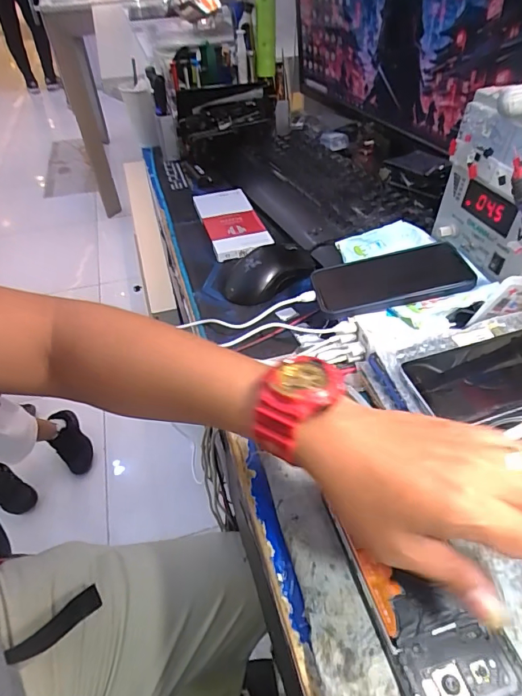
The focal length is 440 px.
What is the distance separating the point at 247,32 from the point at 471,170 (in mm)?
659

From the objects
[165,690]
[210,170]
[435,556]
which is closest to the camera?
[435,556]

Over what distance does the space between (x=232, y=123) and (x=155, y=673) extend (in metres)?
0.837

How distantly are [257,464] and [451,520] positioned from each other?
184mm

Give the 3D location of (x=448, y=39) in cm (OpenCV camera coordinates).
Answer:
(24.7, -40.5, 57.7)

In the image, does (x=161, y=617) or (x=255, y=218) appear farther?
(x=255, y=218)

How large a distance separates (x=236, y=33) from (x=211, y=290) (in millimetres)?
567

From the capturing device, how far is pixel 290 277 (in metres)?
0.545

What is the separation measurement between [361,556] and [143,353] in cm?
21.5

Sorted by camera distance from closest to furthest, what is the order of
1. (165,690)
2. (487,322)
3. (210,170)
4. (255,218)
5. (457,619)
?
(457,619)
(487,322)
(165,690)
(255,218)
(210,170)

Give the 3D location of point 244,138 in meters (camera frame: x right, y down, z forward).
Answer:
(-0.030, -0.390, 0.817)

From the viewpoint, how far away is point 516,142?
405 mm

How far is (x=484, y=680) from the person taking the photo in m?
0.256

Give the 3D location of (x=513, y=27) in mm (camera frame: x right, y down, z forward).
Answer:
(284, -362, 495)

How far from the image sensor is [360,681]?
0.261 meters

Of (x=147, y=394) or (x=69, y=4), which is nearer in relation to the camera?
(x=147, y=394)

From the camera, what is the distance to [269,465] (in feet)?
1.212

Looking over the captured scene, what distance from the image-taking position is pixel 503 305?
44.0cm

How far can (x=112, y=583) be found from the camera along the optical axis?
0.510 meters

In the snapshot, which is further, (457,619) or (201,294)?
(201,294)

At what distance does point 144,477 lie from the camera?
136.6cm

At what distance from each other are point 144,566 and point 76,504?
903mm

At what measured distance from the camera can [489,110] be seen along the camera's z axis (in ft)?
1.366
